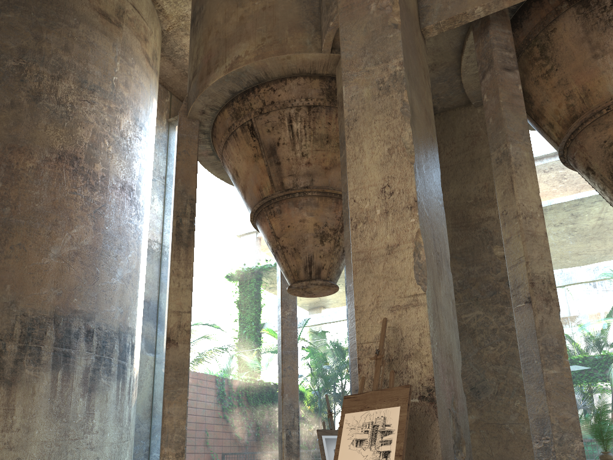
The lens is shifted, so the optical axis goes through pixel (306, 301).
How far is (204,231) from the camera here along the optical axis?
84.7ft

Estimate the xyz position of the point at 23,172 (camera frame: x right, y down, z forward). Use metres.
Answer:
(-4.82, -2.20, 8.97)

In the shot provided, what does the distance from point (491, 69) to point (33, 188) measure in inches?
293

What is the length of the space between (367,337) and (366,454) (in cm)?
108

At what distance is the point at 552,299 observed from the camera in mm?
5224

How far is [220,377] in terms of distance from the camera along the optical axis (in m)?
36.7

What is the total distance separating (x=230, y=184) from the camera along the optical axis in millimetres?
10370

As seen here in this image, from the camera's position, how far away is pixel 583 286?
50899 mm

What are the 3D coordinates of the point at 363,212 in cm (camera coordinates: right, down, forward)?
(50, -79, 468)

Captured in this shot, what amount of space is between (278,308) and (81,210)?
13.2 ft

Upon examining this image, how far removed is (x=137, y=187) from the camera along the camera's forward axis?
433 inches

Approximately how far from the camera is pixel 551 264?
5.36 meters

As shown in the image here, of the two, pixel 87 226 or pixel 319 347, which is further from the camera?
pixel 319 347

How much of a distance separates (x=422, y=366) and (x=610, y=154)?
4.08 m

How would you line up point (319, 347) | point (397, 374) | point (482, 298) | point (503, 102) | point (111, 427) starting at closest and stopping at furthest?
point (397, 374)
point (503, 102)
point (482, 298)
point (111, 427)
point (319, 347)

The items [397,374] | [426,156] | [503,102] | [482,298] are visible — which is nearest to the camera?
[397,374]

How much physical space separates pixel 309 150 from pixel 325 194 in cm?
67

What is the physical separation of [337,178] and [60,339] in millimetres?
5226

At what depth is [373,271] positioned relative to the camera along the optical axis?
4.48 metres

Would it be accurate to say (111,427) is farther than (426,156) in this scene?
Yes

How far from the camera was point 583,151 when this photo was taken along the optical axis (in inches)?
256

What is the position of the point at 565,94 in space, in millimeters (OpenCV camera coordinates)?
(3146, -2512, 6393)

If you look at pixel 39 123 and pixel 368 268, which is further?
pixel 39 123
